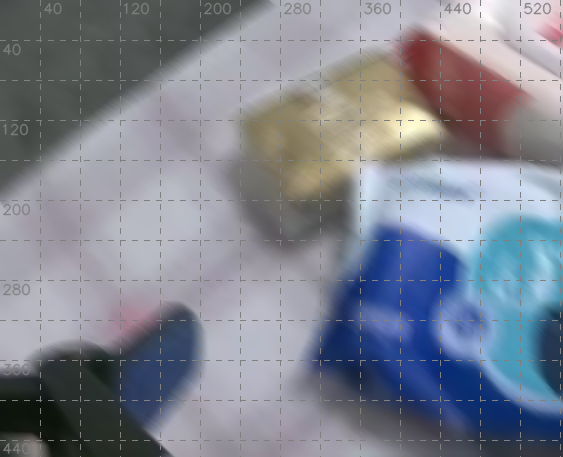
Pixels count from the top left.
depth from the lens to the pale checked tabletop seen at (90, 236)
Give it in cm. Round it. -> Around 28 centimetres.
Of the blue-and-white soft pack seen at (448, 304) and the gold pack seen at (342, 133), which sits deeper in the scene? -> The gold pack.
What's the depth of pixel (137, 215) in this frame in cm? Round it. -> Around 28 centimetres.
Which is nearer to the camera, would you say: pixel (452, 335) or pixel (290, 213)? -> Pixel (452, 335).
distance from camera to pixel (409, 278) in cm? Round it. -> Around 20 centimetres.
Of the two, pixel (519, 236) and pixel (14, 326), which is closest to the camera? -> Pixel (519, 236).
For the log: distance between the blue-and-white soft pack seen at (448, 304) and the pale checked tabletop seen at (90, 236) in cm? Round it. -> Around 16 centimetres.
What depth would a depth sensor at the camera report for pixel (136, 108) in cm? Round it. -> Around 30 centimetres.
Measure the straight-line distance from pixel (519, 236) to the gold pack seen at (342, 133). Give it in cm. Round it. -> Around 8 centimetres.
